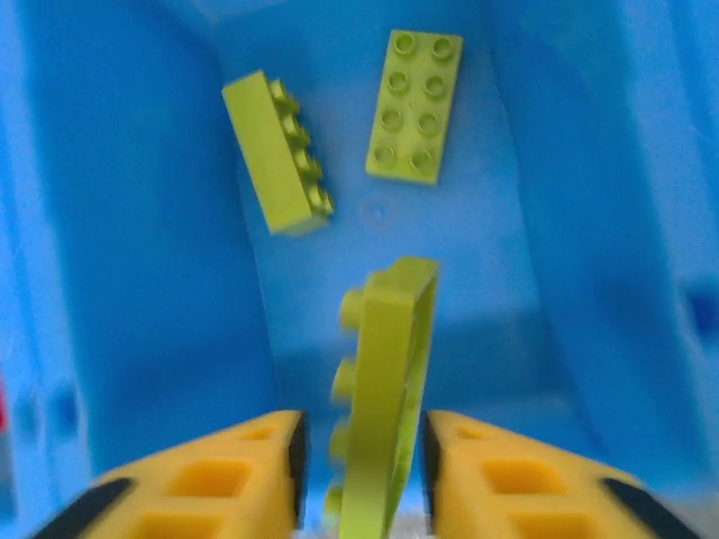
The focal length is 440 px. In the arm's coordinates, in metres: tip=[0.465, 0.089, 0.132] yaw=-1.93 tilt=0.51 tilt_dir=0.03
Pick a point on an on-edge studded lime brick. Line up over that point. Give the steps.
On-edge studded lime brick: pixel (387, 382)
Spot straight below the gripper: (365, 430)
Error right in the image ≈ 0.007 m
Error up in the image ≈ 0.015 m
Image right, in the arm's axes = (cos(yaw), sin(yaw)) = (cos(-1.93), sin(-1.93)) = (-0.352, -0.936)
Image up, in the arm's axes = (-sin(yaw), cos(yaw)) = (0.936, -0.352)
Move = error right × image right + error up × image up = 0.007 × (-0.352, -0.936) + 0.015 × (0.936, -0.352) = (0.012, -0.012) m
Goal = tip + move = (0.465, 0.089) + (0.012, -0.012) = (0.477, 0.077) m
Length of the move = √(0.012² + (-0.012)²) = 0.017 m
Lined up before moving (within 0.02 m)? 0.017 < 0.02, so yes
